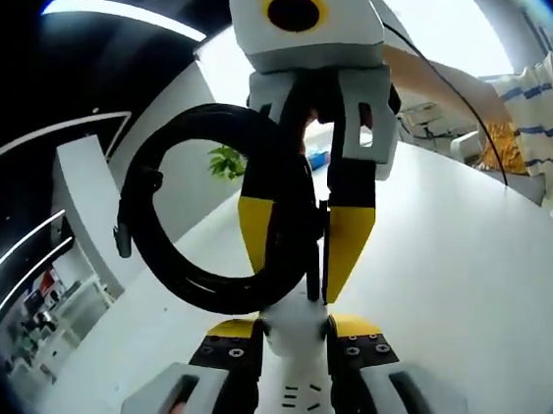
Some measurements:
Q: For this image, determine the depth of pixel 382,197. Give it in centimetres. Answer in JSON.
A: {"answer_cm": 34.0}
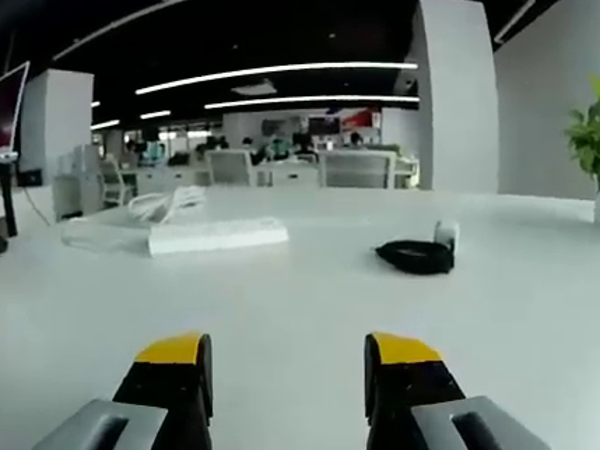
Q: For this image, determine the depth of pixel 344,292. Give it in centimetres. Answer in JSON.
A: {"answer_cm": 30.1}
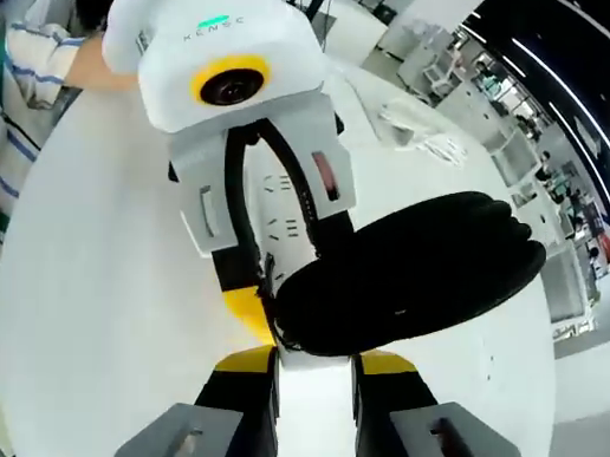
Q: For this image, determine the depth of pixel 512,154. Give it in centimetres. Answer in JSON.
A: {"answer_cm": 145.8}
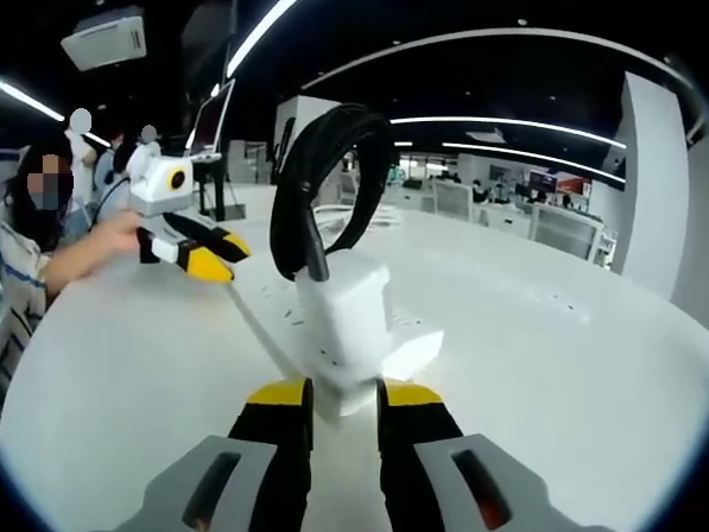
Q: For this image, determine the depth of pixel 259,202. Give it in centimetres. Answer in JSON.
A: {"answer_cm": 182.4}
